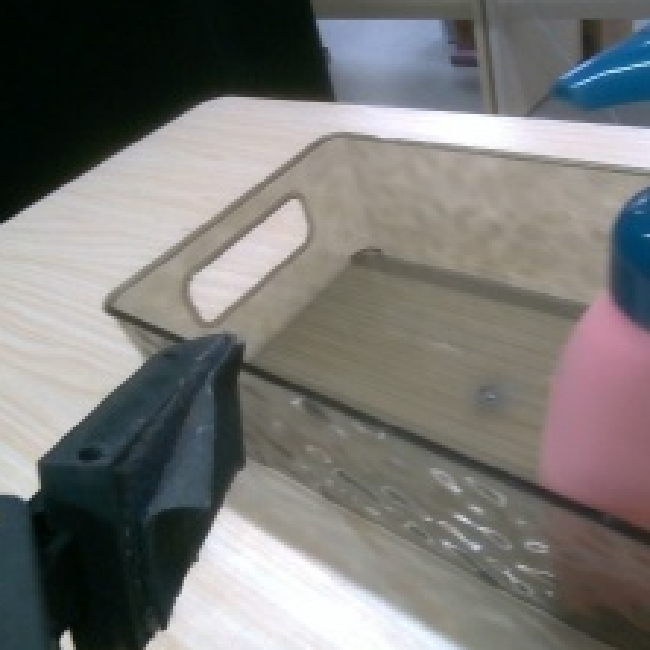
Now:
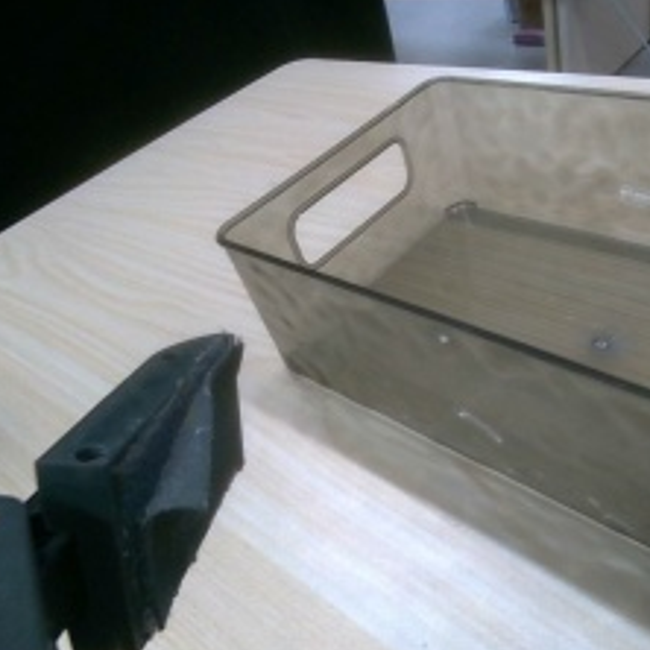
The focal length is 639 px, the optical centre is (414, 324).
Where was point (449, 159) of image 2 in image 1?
[351, 209]
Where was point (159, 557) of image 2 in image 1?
on the gripper
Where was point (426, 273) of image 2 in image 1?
[329, 323]
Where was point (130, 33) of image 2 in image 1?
[52, 63]
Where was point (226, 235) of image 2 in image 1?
[114, 304]
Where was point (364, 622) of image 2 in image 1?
out of view
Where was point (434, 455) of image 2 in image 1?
[327, 512]
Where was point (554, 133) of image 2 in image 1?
[446, 187]
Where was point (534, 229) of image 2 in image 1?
[434, 276]
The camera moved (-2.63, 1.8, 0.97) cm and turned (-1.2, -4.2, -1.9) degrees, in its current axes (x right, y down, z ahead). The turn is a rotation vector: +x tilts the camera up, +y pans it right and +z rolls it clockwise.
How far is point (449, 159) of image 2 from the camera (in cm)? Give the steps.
Same point in image 1: (351, 209)
Lens distortion: small
Corrected for the turn = (351, 209) rotated by (1.2, 4.2, 1.9) degrees = (402, 194)
Parallax in x = 402 - 449 = -47 px
Pixels from centre = 402 - 414 = -12 px
Depth = (focal length * move right - pixels from centre * move ahead) / parallax = (639 * (-2.63) - (-12) * 0.97) / (-47) = (-1680.57 - (-11.64)) / (-47) = -1668.93 / (-47) = 35.5 cm
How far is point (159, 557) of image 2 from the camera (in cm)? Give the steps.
Same point in image 1: it moves with the camera, so can't triangulate
Depth: about 7.1 cm
